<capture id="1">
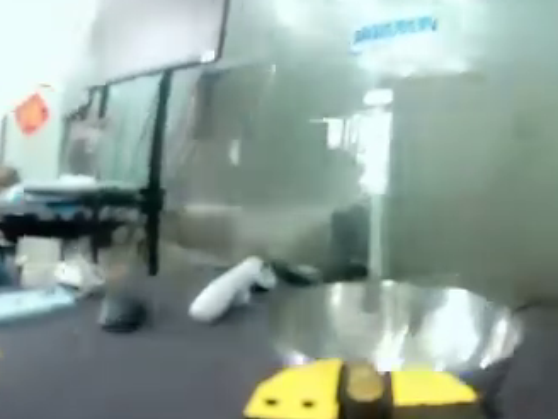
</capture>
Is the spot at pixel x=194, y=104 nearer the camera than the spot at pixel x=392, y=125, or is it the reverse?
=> the spot at pixel x=392, y=125
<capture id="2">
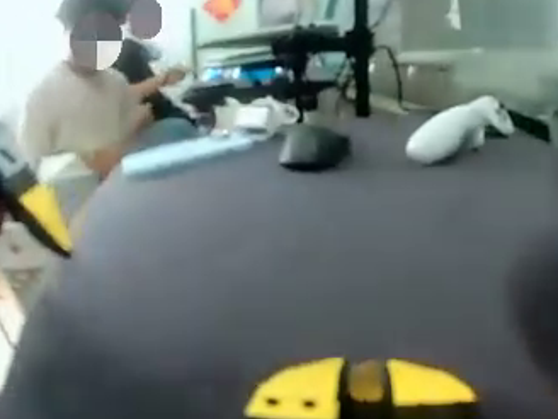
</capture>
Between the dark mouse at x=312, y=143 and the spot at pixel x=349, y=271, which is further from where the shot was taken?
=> the dark mouse at x=312, y=143
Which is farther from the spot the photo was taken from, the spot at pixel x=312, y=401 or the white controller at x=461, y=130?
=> the white controller at x=461, y=130
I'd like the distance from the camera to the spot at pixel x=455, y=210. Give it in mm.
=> 239 mm
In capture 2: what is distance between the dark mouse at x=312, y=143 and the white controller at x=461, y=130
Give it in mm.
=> 163 mm
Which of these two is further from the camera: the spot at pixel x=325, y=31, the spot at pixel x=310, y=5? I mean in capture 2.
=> the spot at pixel x=310, y=5
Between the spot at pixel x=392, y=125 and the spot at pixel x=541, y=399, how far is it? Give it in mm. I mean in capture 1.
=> 588 mm
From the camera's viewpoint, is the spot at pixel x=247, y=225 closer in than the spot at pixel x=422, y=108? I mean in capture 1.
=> no
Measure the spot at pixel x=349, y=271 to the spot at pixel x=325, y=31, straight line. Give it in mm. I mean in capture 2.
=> 586 mm
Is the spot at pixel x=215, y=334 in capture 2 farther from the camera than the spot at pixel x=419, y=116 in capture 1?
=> no
